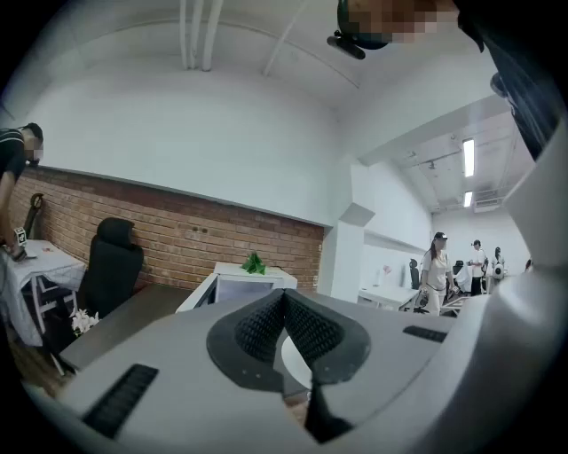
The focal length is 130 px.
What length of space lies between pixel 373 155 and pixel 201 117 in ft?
5.321

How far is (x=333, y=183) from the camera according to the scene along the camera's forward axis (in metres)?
1.295

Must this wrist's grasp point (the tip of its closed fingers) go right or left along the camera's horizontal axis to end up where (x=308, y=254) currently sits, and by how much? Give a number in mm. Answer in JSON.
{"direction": "right", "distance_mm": 223}

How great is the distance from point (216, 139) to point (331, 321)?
1.163m

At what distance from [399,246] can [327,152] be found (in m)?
2.397

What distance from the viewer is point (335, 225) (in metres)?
1.203

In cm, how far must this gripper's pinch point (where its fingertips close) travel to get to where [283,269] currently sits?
103.7

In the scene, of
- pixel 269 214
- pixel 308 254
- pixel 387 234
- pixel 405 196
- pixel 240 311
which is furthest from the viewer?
pixel 405 196

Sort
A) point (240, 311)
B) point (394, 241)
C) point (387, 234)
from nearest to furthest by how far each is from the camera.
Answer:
point (240, 311) < point (387, 234) < point (394, 241)

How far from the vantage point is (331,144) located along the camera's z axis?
138.7 cm

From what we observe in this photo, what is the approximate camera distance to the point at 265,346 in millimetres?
75

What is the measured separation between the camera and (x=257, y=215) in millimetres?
1052

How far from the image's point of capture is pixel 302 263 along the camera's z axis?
1184mm

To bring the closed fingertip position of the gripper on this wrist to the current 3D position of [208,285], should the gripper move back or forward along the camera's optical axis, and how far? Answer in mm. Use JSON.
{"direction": "forward", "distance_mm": 283}

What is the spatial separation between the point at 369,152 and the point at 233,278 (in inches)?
61.21

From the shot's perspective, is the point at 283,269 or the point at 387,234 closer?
the point at 283,269

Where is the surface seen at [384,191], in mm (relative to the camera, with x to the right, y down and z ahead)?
(1660, -565, 1863)

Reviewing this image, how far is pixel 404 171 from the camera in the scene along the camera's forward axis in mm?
2565

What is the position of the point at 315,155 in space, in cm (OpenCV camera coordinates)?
(31.9, -70.2, 123.6)

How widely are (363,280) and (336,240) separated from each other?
3.185 feet

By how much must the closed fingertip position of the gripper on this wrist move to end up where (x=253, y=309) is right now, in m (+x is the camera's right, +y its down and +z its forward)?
(-0.027, -0.001, -0.037)

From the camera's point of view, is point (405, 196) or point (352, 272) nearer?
point (352, 272)

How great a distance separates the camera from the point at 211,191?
0.796m

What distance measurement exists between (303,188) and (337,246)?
1.964 ft

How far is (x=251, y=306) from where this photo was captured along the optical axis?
0.254 ft

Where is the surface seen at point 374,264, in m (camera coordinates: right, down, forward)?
(1.373, 0.594, 1.747)

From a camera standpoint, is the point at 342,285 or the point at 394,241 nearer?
the point at 342,285
